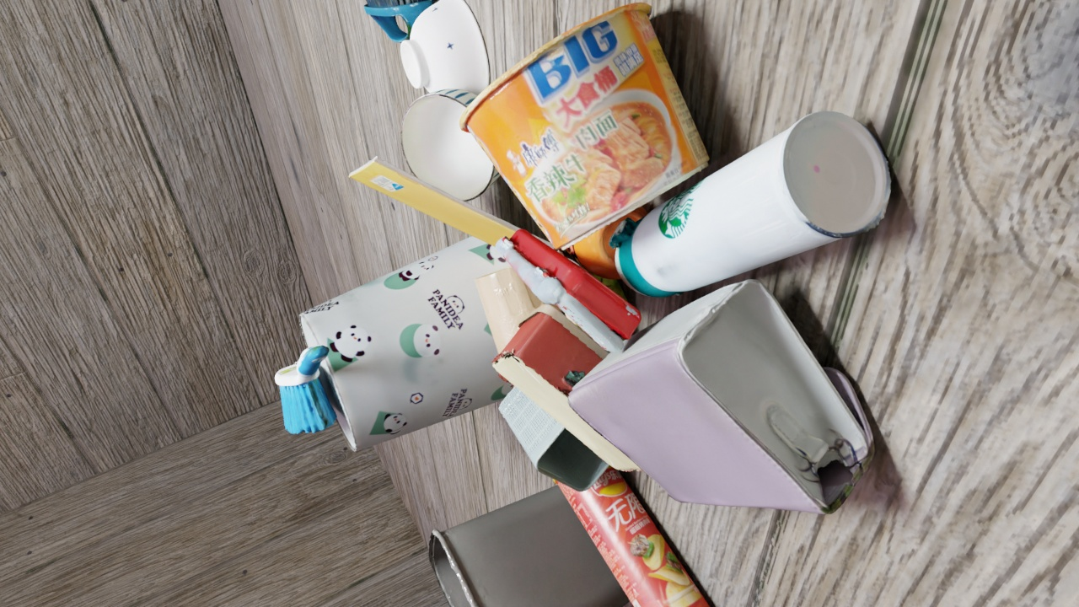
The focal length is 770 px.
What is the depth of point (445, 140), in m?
0.784
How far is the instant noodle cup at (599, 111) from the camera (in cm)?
52.7
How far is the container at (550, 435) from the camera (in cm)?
83.6
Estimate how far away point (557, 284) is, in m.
0.623
